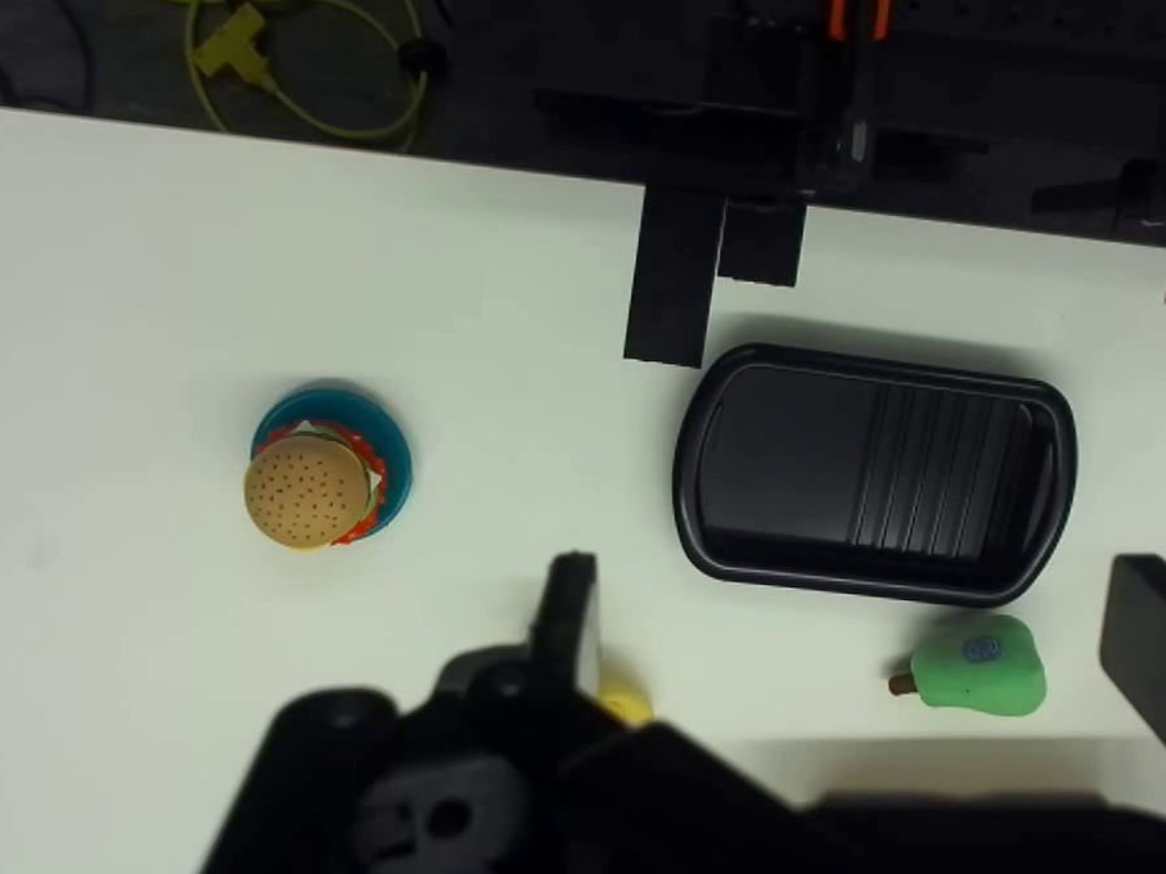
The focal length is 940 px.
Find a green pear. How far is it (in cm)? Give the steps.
Location: (985, 667)
Opposite edges: (910, 652), (1044, 671)
Size in pixels = √((1044 - 910)² + (671 - 652)²) = 135 px
Real size ≈ 8.4 cm
Distance = focal length × real size / size in pixels = 940 × 8.4 / 135 = 58.5 cm
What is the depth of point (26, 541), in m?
0.60
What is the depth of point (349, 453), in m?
0.56
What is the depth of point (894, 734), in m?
0.68
